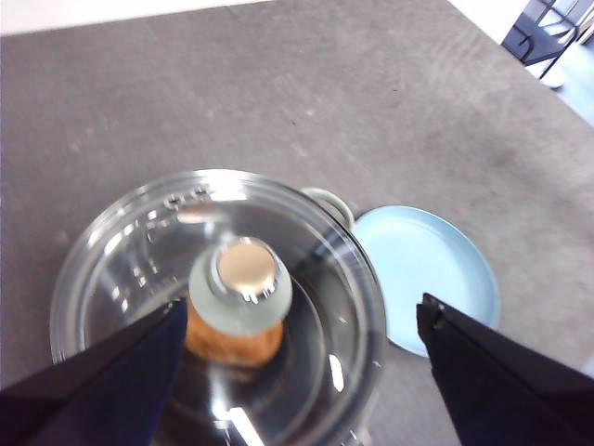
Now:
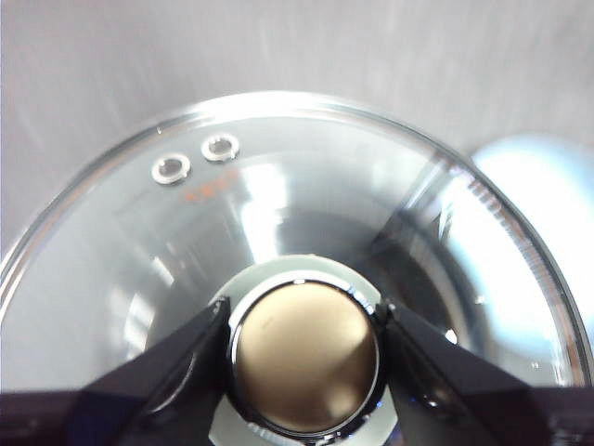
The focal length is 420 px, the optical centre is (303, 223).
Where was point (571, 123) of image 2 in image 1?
[435, 204]
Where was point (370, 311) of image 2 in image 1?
moved
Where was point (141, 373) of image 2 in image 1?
on the gripper
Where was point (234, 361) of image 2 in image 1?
moved
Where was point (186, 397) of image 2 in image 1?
on the gripper
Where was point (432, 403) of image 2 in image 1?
on the gripper
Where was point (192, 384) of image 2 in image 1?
on the gripper
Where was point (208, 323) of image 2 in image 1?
on the gripper
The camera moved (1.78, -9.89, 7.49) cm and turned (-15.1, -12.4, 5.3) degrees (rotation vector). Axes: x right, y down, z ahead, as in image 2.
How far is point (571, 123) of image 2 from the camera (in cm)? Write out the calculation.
In image 1: (435, 204)
Lens distortion: small
Without the rotation = (435, 204) rotated by (15.1, 12.4, -5.3) degrees = (547, 61)
Disparity in y = 61 - 123 = -62 px
Pixels from centre = 61 - 223 = -162 px
Depth = (focal length · move down - pixels from centre · move ahead) / disparity = (420 · (-9.89) - (-162) · 7.49) / (-62) = (-4153.8 - (-1213.38)) / (-62) = -2940.42 / (-62) = 47.4 cm
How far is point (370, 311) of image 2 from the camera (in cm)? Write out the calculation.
In image 1: it moved, so can't triangulate
Depth ≈ 11.2 cm
